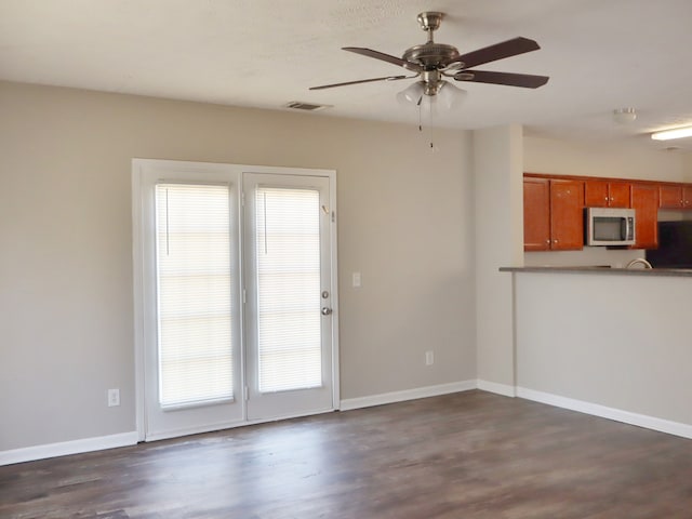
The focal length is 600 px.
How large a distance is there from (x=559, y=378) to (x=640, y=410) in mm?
740

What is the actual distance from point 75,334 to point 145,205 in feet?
3.31

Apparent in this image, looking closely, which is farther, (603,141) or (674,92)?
(603,141)

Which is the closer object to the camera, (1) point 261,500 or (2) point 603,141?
(1) point 261,500

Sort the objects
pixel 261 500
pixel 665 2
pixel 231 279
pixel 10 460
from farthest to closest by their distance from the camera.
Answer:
pixel 231 279, pixel 10 460, pixel 261 500, pixel 665 2

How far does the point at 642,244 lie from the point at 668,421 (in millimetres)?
3073

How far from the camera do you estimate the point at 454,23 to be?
296 centimetres

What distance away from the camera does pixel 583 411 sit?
16.1 ft

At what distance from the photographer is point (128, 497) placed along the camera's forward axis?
3.33 meters

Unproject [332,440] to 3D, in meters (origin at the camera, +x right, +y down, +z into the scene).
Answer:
(-0.10, 1.30, 4.28)

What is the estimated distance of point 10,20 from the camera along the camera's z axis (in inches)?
112

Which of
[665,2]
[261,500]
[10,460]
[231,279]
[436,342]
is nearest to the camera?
[665,2]

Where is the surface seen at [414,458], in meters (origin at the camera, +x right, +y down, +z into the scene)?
(0.45, 1.30, 3.89)

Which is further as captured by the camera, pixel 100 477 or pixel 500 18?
pixel 100 477

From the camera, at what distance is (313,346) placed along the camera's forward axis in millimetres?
4957

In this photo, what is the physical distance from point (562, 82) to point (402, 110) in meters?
1.28

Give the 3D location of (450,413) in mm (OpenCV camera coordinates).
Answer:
(865, 1277, 4949)

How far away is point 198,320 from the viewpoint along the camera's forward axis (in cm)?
448

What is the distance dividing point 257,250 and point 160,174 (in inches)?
36.4

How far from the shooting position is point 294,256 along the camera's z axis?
487 cm

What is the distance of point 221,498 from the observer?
3291 mm

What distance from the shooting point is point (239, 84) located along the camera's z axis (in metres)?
4.03

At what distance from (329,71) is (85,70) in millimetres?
1496
